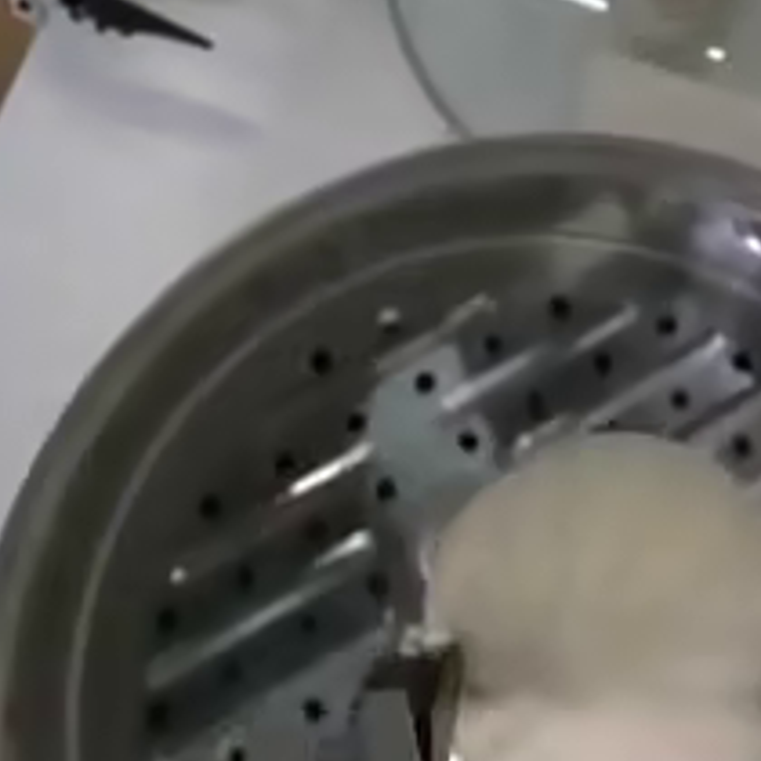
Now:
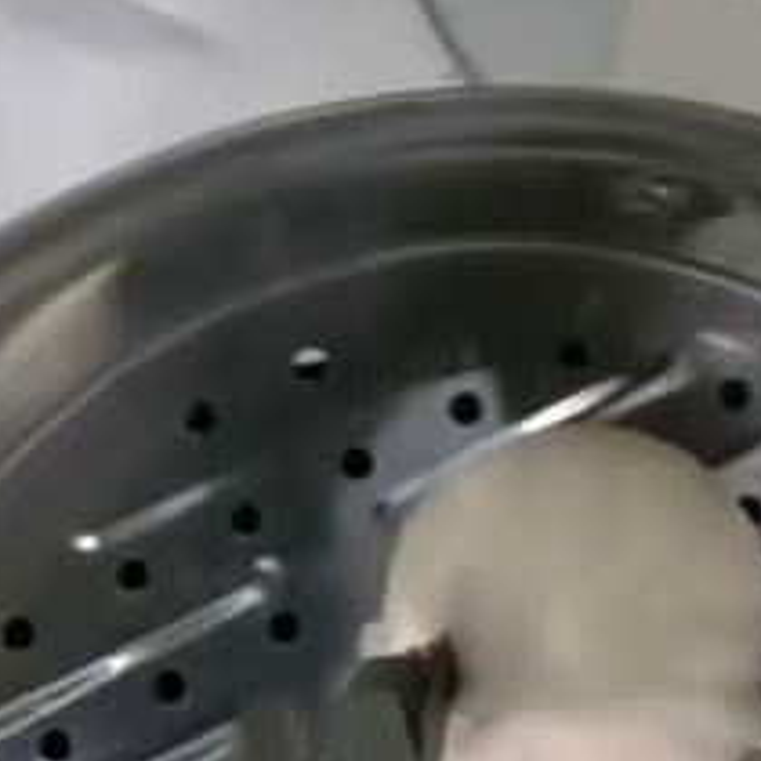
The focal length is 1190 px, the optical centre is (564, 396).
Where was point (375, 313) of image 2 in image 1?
[424, 285]
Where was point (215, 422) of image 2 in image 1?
[330, 361]
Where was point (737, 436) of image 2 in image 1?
[670, 354]
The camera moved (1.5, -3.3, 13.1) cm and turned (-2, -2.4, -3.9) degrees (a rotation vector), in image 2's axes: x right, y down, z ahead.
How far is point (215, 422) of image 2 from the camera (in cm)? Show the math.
Match in image 1: (330, 361)
Lens distortion: small
Corrected for the turn = (330, 361) rotated by (2, 2.4, 3.9) degrees = (385, 306)
Disparity in x = 385 - 215 = 170 px
Pixels from centre = 385 - 564 = -179 px
Depth = (focal length * move right - pixels from centre * move ahead) / disparity = (1190 * 1.5 - (-179) * 13.1) / 170 = (1785 - (-2344.9)) / 170 = 4129.9 / 170 = 24.3 cm
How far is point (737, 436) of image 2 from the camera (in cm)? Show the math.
Match in image 1: (670, 354)
Lens distortion: small
Corrected for the turn = (670, 354) rotated by (2, 2.4, 3.9) degrees = (725, 321)
Disparity in y = 321 - 436 = -115 px
Pixels from centre = 321 - 396 = -75 px
Depth = (focal length * move down - pixels from centre * move ahead) / disparity = (1190 * (-3.3) - (-75) * 13.1) / (-115) = (-3927 - (-982.5)) / (-115) = -2944.5 / (-115) = 25.6 cm
